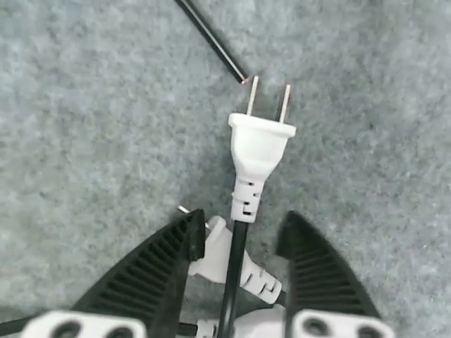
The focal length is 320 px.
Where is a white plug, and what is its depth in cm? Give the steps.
Position in the image: (258, 139)
Edges: (231, 150), (284, 149)
Span in the image = √((284 - 231)² + (150 - 149)²) = 53 px
Real span ≈ 1.8 cm
Depth = focal length × real span / span in the image = 320 × 1.8 / 53 = 10.9 cm
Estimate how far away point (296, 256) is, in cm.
10.4
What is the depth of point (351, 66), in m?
0.12
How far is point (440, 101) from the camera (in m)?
0.13
